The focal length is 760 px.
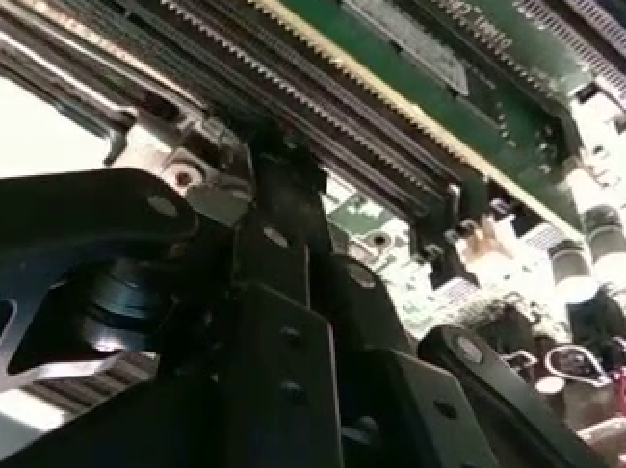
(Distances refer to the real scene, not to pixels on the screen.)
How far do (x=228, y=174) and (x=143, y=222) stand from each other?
0.144 feet

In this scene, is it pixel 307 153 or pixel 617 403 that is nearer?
pixel 307 153

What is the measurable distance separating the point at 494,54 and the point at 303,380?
0.250ft

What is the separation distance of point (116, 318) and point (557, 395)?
12.8 cm

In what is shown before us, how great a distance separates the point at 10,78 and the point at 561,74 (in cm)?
10.0

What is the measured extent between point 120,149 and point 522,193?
0.08 m

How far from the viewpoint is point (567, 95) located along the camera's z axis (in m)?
0.14

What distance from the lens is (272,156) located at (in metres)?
0.15

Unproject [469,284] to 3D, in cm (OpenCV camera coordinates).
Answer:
(2.9, 1.0, 15.0)

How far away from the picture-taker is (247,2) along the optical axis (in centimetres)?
12.9

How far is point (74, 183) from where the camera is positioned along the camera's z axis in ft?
0.34

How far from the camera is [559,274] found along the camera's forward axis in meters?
0.17

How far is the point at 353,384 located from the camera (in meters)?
0.10

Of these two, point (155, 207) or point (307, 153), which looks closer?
point (155, 207)

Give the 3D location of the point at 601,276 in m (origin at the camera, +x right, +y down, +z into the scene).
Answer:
(0.058, 0.009, 0.162)

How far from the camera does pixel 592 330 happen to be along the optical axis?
173 mm

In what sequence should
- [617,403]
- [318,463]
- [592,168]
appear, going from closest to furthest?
[318,463], [592,168], [617,403]

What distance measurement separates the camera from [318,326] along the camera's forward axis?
0.10 meters

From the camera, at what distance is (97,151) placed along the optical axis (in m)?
0.15

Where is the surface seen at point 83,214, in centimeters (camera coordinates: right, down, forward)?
(-3.0, -0.3, 9.8)

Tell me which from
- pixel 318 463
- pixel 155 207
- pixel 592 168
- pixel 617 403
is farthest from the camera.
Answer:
pixel 617 403

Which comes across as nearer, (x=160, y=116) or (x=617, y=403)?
(x=160, y=116)

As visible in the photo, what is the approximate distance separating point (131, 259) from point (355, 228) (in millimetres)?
74
